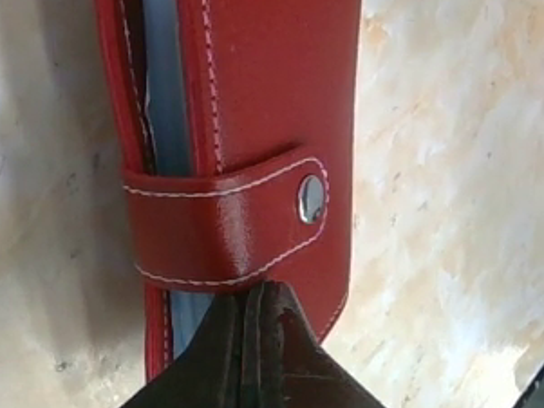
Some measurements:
Of the spot at 315,374 and the spot at 168,352, the more distant from the viewpoint is the spot at 168,352.
Taking the spot at 281,125 as the reference, the spot at 481,215 is farther away by 0.157 m.
Of the spot at 17,311 and the spot at 159,55, the one nearer the lens is the spot at 159,55.
Looking through the camera, the spot at 0,11 is about 0.132 m away.
The distance of the spot at 315,374 from the spot at 159,55 is about 0.058 m.
